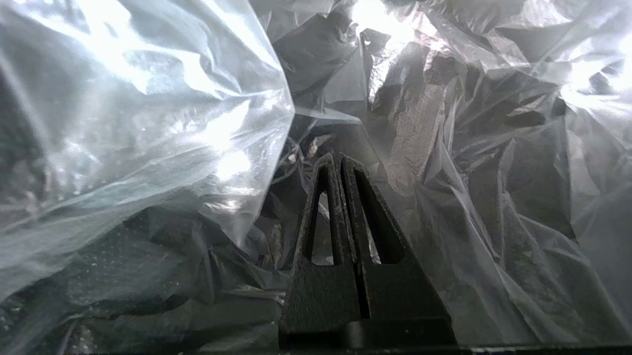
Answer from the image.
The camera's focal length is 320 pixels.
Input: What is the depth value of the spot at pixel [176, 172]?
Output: 130 millimetres
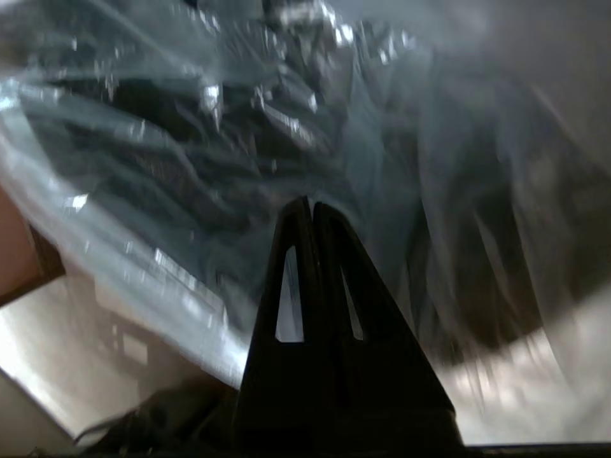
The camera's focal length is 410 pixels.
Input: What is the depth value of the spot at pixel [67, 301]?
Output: 843 millimetres
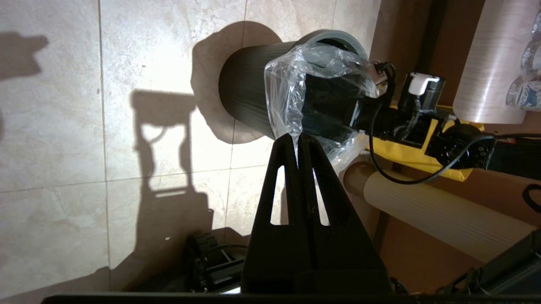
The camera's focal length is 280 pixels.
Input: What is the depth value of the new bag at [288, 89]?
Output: 426 millimetres
